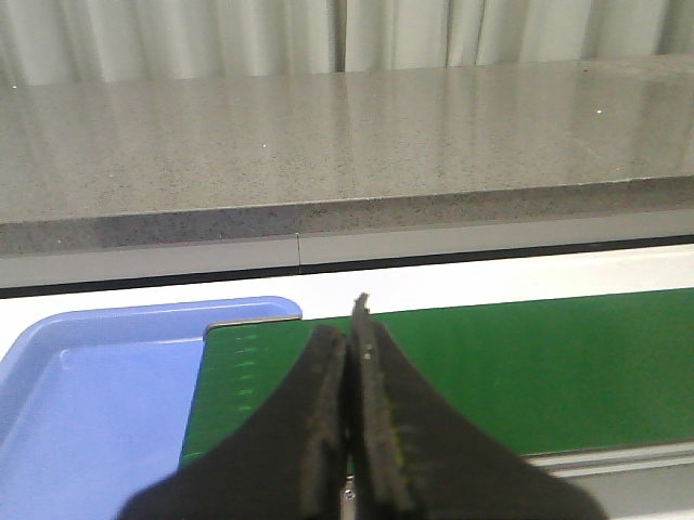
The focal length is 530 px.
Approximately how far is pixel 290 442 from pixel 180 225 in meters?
0.542

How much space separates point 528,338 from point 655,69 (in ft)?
2.978

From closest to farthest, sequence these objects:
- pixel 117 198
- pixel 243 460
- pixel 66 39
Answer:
pixel 243 460 < pixel 117 198 < pixel 66 39

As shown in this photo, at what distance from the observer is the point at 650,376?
37.4 cm

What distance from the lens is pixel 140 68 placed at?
1098 millimetres

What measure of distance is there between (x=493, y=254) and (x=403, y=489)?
2.012 ft

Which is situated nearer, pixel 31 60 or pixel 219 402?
pixel 219 402

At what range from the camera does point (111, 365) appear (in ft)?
1.644

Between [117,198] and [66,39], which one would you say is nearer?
[117,198]

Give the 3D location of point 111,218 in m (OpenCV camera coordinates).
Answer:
(-0.252, -0.019, 0.570)

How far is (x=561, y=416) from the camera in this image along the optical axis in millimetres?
349

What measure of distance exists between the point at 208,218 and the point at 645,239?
52.5cm

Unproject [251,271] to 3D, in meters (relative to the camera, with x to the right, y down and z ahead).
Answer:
(-0.115, 0.042, 0.629)

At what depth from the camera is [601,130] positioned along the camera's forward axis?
0.762 meters

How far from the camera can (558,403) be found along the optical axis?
358mm

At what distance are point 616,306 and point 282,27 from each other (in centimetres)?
88.0

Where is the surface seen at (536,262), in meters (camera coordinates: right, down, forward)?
(0.225, 0.032, 0.637)

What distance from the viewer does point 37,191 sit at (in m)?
0.630

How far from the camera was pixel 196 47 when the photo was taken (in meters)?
1.085

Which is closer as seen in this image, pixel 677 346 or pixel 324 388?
pixel 324 388

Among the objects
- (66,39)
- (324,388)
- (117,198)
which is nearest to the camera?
(324,388)

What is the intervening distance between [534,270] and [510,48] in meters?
0.765

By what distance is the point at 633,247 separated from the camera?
659mm
